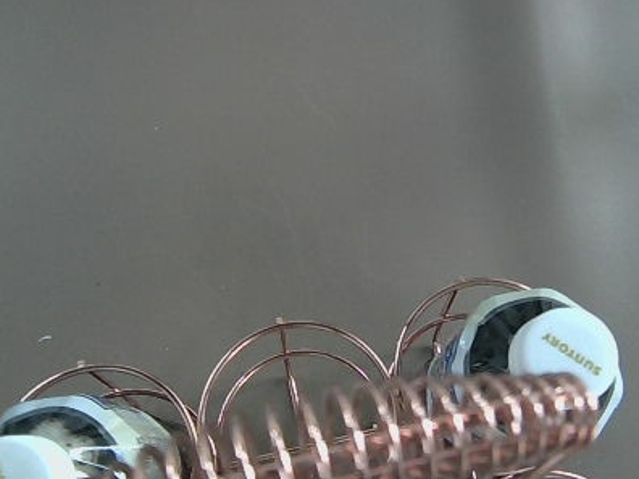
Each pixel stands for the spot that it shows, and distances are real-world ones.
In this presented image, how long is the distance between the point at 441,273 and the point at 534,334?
21.1 cm

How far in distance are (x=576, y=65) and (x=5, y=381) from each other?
392 mm

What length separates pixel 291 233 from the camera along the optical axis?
439mm

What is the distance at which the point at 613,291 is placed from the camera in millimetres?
426

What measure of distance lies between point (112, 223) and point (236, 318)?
0.309 feet

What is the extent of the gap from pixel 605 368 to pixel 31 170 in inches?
14.12

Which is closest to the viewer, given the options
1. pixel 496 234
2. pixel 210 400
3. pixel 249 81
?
pixel 210 400

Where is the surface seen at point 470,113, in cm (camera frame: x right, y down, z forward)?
(9.5, -7.9, 47.0)

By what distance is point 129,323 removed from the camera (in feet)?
1.378

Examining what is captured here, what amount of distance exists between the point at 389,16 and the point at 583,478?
1.010ft

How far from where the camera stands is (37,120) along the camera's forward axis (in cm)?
46.8

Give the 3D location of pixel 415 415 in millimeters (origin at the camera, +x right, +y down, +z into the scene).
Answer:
(27, 50, 211)

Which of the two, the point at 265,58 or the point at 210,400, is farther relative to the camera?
the point at 265,58

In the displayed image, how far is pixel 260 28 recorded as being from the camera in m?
0.494

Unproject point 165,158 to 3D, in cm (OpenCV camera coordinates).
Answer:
(-9.3, -4.9, 45.7)

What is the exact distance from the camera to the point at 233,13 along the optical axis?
0.498 meters

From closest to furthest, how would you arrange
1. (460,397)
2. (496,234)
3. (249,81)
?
1. (460,397)
2. (496,234)
3. (249,81)

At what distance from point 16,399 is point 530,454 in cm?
29.2

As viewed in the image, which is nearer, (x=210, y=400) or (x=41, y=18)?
(x=210, y=400)

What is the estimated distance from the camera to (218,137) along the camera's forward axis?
463mm

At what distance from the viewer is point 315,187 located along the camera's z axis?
0.450 m

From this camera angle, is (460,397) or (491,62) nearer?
(460,397)

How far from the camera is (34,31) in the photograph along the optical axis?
0.492 metres
